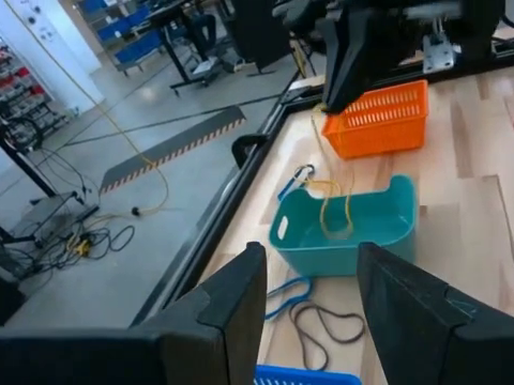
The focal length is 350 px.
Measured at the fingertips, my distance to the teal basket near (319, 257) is 24.4 centimeters.
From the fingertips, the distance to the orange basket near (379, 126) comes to 41.3 centimeters.
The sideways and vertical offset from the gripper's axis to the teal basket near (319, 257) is 2.7 centimeters to the right and 12.1 centimeters down.
